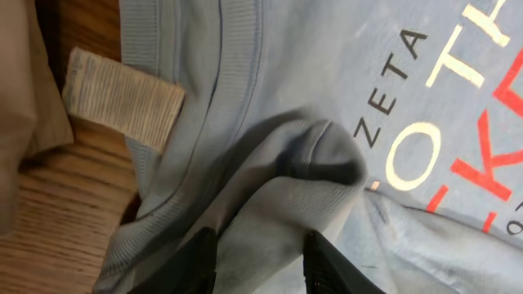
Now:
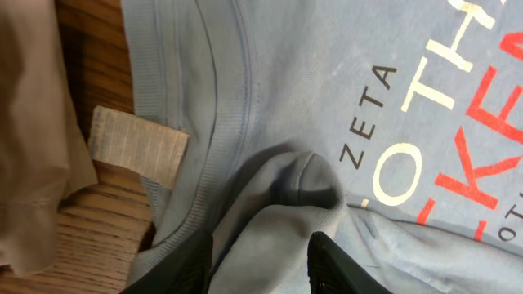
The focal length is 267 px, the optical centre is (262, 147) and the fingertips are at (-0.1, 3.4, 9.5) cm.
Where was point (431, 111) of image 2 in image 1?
[458, 88]
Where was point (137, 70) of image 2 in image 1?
[127, 7]
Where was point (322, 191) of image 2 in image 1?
[339, 165]
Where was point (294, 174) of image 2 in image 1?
[307, 144]
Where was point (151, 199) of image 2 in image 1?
[137, 165]
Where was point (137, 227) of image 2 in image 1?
[120, 197]
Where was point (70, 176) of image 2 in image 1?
[37, 129]
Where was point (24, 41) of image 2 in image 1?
out of view
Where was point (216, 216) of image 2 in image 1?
[212, 187]
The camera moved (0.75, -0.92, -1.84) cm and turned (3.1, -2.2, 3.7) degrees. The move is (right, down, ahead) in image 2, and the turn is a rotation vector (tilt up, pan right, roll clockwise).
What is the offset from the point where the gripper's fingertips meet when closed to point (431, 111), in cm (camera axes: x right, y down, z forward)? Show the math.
In image 1: (458, 88)
Lens distortion: small
Without the rotation = (458, 88) rotated by (-3.1, 2.2, -3.7) degrees = (468, 88)
Disparity in x = 468 - 431 = 37 px
Pixels from centre = 468 - 262 = 206 px
Depth = (focal length · move right - pixels from centre · move ahead) / disparity = (267 · 0.75 - 206 · (-1.84)) / 37 = (200.25 - (-379.04)) / 37 = 579.29 / 37 = 15.7 cm
Right of the camera = (x - centre x) · depth / focal length = (431 - 262) · 15.7 / 267 = 9.9 cm
Down from the camera = (y - centre y) · depth / focal length = (111 - 147) · 15.7 / 267 = -2.1 cm
From the fingertips = (right, down, depth) - fingertips = (9.9, -2.1, 15.7) - (-0.1, 3.4, 9.5) = (10.0, -5.5, 6.2) cm
If I closed now, would that point be between the fingertips? no
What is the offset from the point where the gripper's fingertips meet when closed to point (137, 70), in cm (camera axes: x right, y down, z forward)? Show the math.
In image 1: (127, 7)
Lens distortion: small
Without the rotation = (127, 7) rotated by (-3.1, 2.2, -3.7) degrees = (135, 35)
Disparity in y = 35 - 70 = -35 px
Pixels from centre = 35 - 147 = -112 px
Depth = (focal length · move down - pixels from centre · move ahead) / disparity = (267 · (-0.92) - (-112) · (-1.84)) / (-35) = (-245.64 - 206.08) / (-35) = -451.72 / (-35) = 12.9 cm
Right of the camera = (x - centre x) · depth / focal length = (137 - 262) · 12.9 / 267 = -6.0 cm
Down from the camera = (y - centre y) · depth / focal length = (70 - 147) · 12.9 / 267 = -3.7 cm
From the fingertips = (right, down, depth) - fingertips = (-6.0, -3.7, 12.9) - (-0.1, 3.4, 9.5) = (-5.9, -7.1, 3.4) cm
If I closed now, would that point be between the fingertips? no
